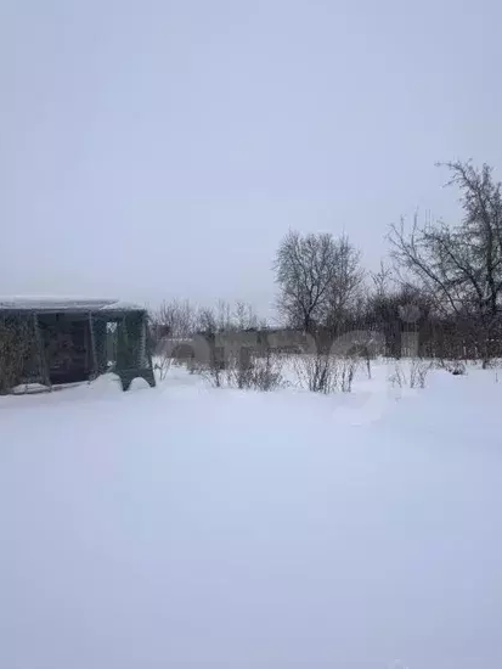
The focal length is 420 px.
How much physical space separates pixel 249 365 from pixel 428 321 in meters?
5.27

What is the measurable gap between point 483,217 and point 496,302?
279cm

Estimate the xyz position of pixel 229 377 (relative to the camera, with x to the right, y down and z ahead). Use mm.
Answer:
(-424, 859, 8343)

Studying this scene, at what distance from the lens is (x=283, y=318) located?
28255mm

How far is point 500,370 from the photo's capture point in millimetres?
7184

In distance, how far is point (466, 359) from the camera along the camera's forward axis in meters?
8.56

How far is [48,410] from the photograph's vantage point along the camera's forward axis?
6214 mm

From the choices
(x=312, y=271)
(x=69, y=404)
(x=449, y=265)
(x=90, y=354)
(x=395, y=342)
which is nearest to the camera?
(x=69, y=404)

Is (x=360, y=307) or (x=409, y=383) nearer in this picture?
(x=409, y=383)

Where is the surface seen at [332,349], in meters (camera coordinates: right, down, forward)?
(1.47, 0.27, 7.48)

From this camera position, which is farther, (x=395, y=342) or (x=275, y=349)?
(x=395, y=342)

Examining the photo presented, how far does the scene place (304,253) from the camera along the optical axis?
31.6 m

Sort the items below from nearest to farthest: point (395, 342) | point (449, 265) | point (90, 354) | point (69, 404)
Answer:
1. point (69, 404)
2. point (90, 354)
3. point (395, 342)
4. point (449, 265)

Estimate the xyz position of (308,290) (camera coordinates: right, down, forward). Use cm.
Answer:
(424, -325, 3099)

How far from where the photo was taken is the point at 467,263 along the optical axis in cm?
1291

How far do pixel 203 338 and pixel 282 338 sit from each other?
1942 mm

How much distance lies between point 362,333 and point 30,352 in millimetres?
6870

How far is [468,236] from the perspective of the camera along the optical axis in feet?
42.9

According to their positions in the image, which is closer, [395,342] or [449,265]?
[395,342]

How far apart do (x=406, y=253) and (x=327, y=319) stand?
654 centimetres

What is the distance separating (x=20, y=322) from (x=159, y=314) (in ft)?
30.5

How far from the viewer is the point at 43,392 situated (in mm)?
7328

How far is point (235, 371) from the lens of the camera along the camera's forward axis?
330 inches
